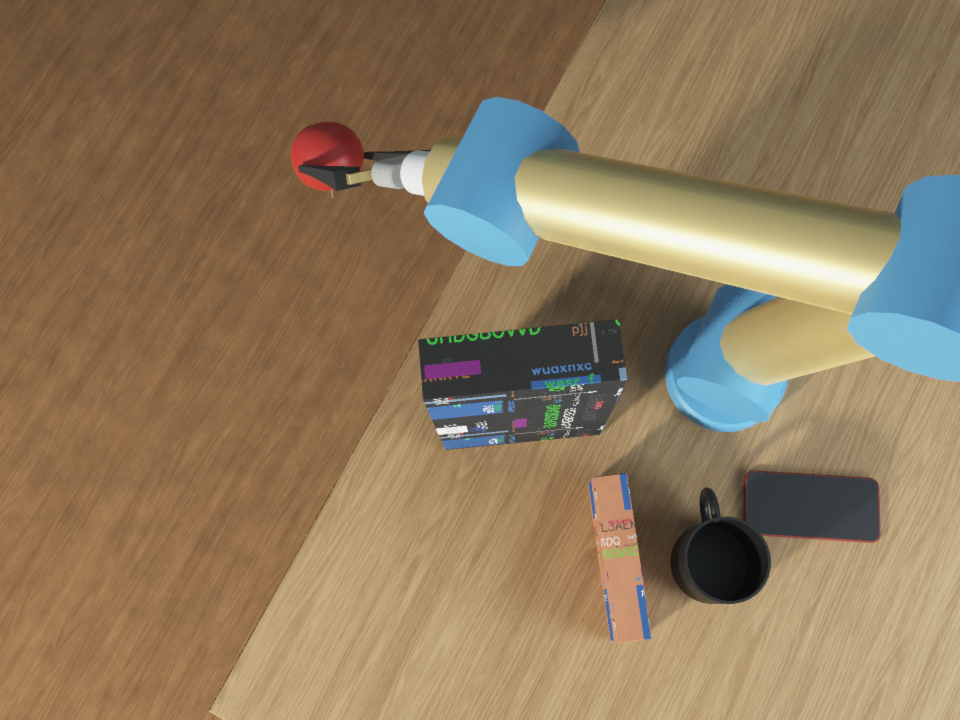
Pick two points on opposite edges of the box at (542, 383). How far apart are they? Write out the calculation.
True size ≈ 18.4 cm
Opposite edges: (423, 395), (626, 375)
Apparent size = √((626 - 423)² + (395 - 375)²) = 204 px
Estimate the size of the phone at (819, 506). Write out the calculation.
True size ≈ 15.4 cm
Opposite edges: (744, 502), (879, 510)
Apparent size = √((879 - 744)² + (510 - 502)²) = 135 px
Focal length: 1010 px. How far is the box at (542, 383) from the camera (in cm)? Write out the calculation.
Distance = focal length × true size / apparent size = 1010 × 18.4 / 204 = 91.1 cm
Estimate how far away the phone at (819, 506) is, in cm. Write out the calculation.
Distance = focal length × true size / apparent size = 1010 × 15.4 / 135 = 115.2 cm
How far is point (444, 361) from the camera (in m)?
0.91
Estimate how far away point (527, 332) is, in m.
0.92
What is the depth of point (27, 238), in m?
2.24
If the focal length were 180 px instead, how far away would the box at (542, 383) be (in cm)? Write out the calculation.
Distance = focal length × true size / apparent size = 180 × 18.4 / 204 = 16.2 cm
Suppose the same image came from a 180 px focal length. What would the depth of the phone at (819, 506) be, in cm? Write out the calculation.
Distance = focal length × true size / apparent size = 180 × 15.4 / 135 = 20.5 cm
